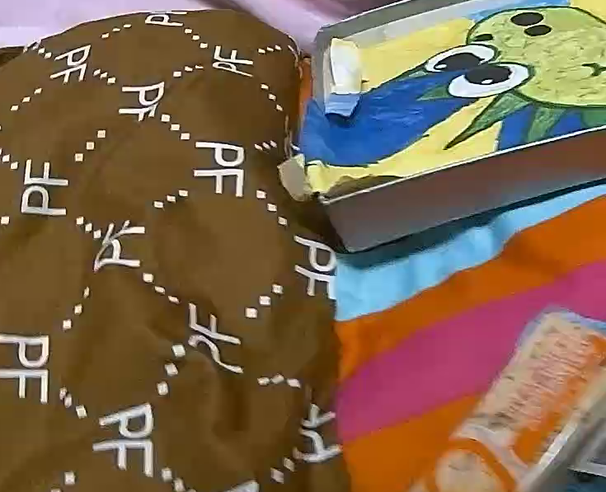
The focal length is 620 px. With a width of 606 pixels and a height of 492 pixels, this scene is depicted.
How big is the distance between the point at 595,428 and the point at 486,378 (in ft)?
0.202

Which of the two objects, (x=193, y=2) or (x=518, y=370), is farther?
(x=193, y=2)

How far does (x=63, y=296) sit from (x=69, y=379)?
0.047 m

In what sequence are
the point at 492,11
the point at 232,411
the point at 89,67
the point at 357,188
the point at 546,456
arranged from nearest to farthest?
the point at 546,456
the point at 232,411
the point at 357,188
the point at 89,67
the point at 492,11

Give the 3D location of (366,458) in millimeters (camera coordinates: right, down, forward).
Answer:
(24, 85, 236)

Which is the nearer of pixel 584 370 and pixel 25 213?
pixel 584 370

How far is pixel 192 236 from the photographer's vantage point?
1.014ft

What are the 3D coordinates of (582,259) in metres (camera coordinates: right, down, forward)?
(0.126, 0.003, 0.262)

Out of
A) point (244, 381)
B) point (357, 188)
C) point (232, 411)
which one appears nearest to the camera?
point (232, 411)

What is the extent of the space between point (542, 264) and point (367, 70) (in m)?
0.255

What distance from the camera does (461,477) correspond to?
7.13 inches

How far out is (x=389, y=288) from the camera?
1.055 ft

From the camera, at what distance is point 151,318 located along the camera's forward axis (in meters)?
0.271

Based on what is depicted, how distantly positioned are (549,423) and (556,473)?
1.7 cm

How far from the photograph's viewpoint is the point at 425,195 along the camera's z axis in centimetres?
29.8

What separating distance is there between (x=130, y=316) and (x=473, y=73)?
0.932 ft

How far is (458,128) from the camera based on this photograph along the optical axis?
0.369 metres

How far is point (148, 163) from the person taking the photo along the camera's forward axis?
1.076ft

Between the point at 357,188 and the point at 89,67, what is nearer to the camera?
the point at 357,188

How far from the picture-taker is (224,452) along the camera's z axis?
22.3 cm

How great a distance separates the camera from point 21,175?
1.061ft

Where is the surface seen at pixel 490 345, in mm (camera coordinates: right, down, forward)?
(78, 41, 248)

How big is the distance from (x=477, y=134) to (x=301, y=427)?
20.7 cm
